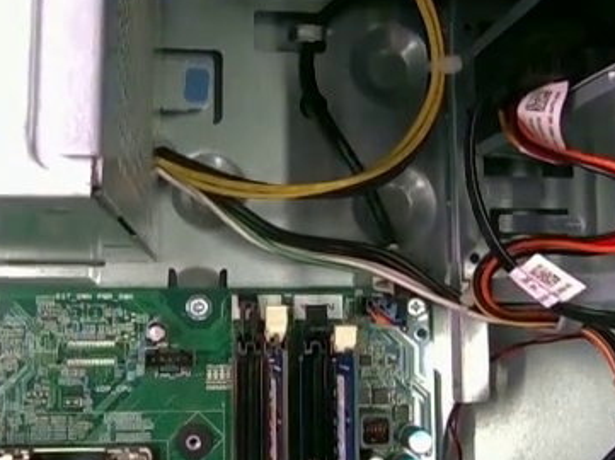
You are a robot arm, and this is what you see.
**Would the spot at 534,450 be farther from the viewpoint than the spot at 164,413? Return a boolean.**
True

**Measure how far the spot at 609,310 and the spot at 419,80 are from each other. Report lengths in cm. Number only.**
11.2

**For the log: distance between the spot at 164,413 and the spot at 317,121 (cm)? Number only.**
11.3

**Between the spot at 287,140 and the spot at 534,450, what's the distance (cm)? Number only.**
14.5

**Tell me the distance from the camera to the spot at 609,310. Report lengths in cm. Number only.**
17.6

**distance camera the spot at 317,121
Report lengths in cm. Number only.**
24.3

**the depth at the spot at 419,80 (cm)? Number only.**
25.1

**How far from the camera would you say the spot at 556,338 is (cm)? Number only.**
25.0

